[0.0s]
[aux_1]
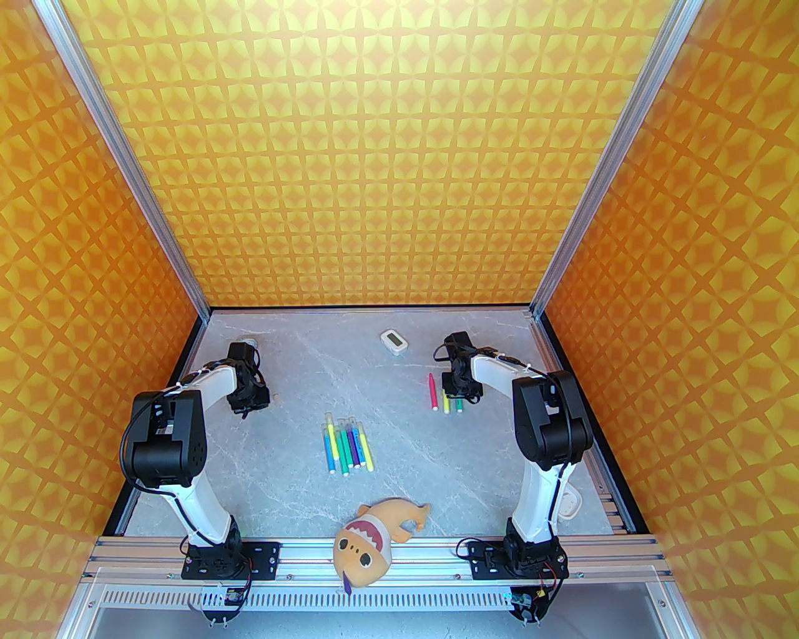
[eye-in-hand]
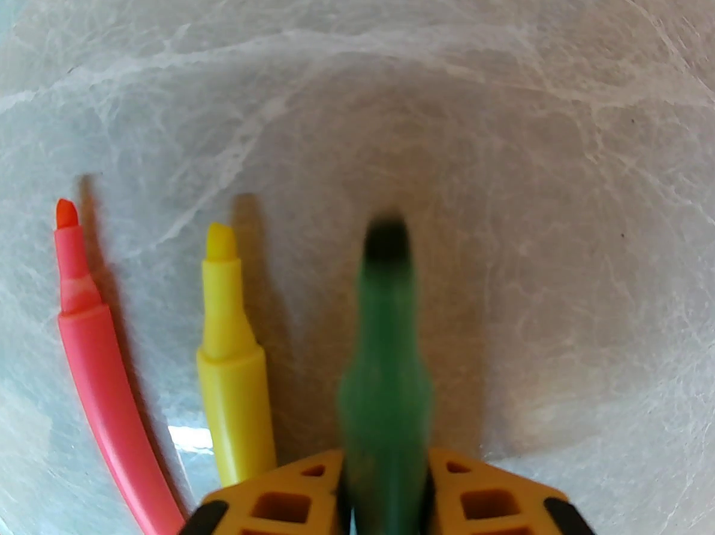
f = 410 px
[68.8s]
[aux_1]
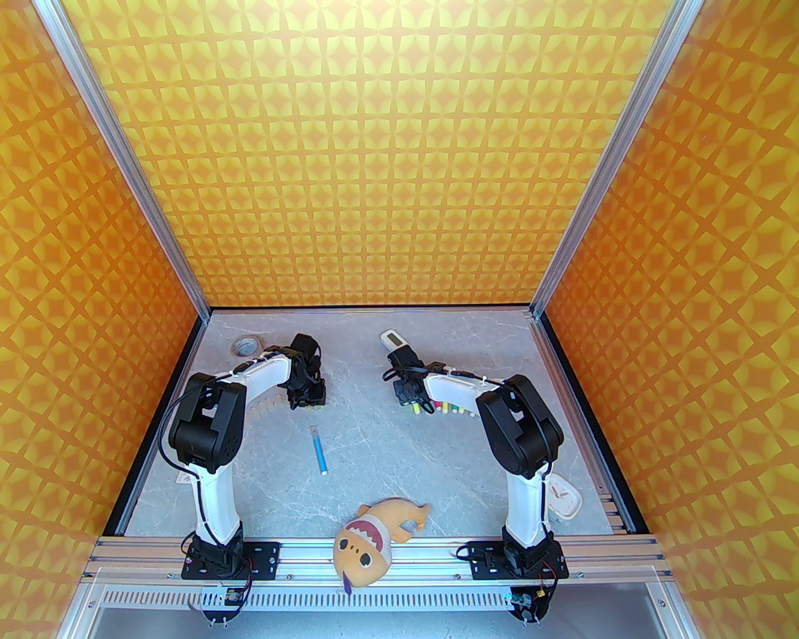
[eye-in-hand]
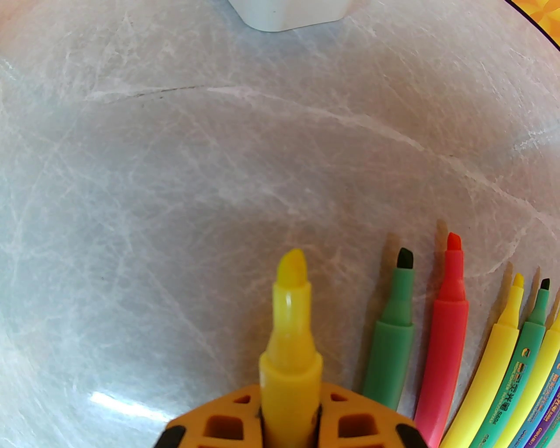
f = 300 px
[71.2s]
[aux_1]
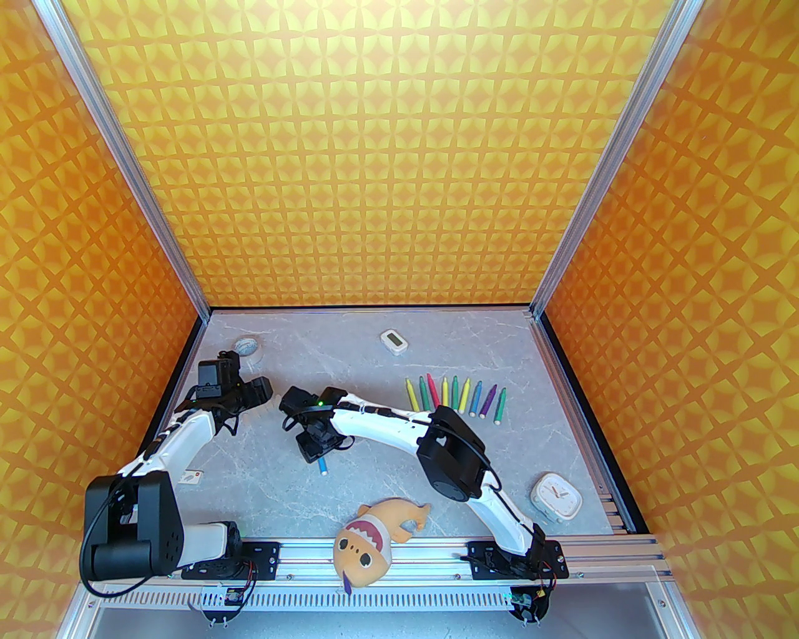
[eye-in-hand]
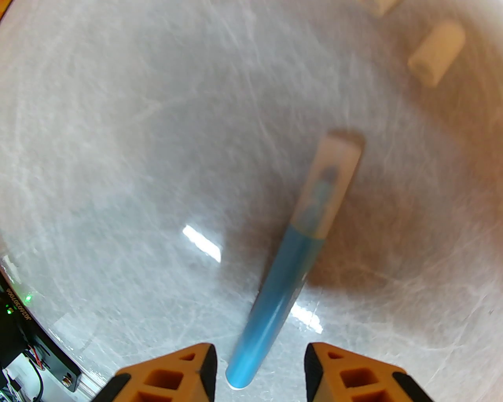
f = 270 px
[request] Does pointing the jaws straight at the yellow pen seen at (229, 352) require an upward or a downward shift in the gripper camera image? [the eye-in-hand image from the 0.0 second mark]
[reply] Up.
